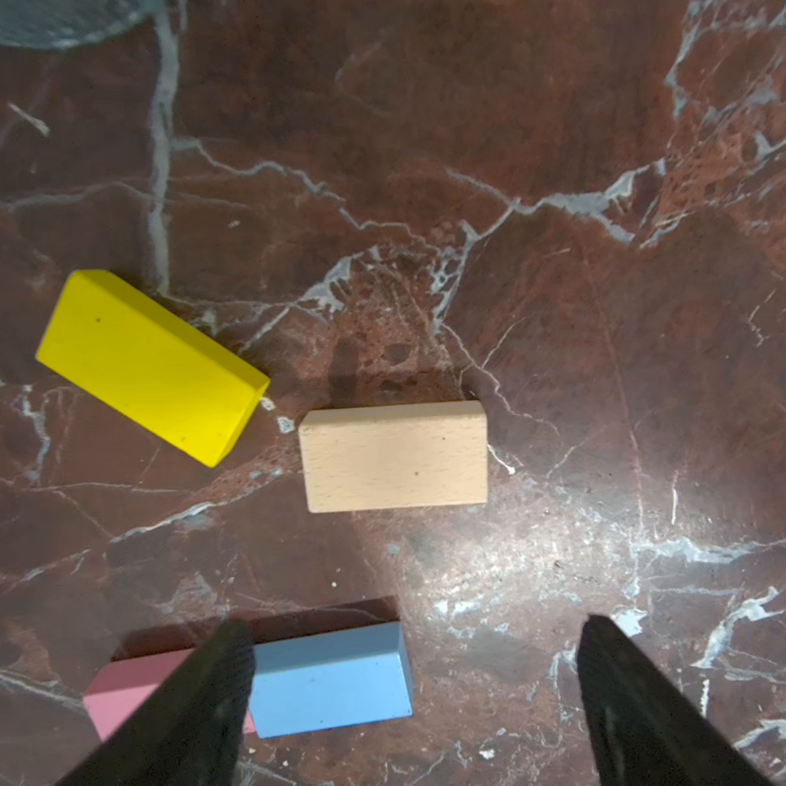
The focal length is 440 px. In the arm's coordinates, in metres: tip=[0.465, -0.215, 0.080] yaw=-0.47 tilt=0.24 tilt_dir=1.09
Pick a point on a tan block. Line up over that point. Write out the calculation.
Tan block: pixel (385, 456)
Going straight down, the gripper lands at: (414, 516)
Error right in the picture ≈ -0.009 m
Error up in the picture ≈ 0.020 m
Picture right, in the arm's axes = (cos(yaw), sin(yaw)) = (cos(-0.47), sin(-0.47)) = (0.892, -0.453)
Picture up, in the arm's axes = (-sin(yaw), cos(yaw)) = (0.453, 0.892)
Move = error right × picture right + error up × picture up = -0.009 × (0.892, -0.453) + 0.020 × (0.453, 0.892) = (0.001, 0.022) m
Goal = tip + move = (0.465, -0.215) + (0.001, 0.022) = (0.466, -0.193) m
Distance to move = √(0.001² + 0.022²) = 0.022 m
Lined up already (within 0.02 m)? 0.022 ≥ 0.02, so no
